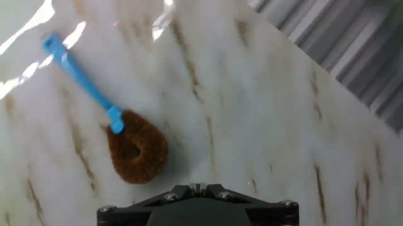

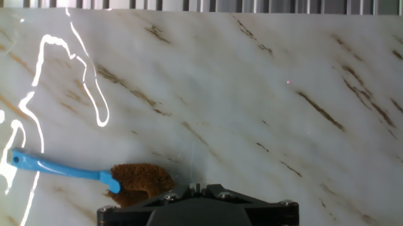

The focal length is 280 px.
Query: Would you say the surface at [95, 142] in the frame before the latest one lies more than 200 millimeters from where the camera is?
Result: yes
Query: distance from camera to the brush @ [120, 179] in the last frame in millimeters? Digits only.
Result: 386
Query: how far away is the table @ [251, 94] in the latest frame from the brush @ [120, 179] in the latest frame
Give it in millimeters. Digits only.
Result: 220
